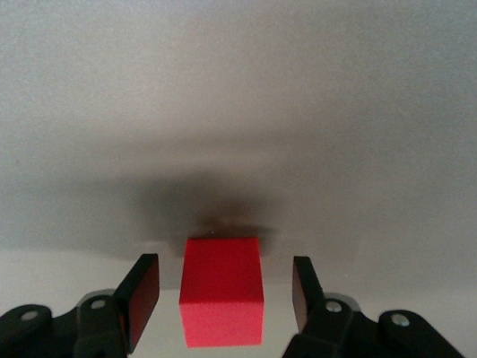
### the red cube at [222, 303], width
1.4 inches.

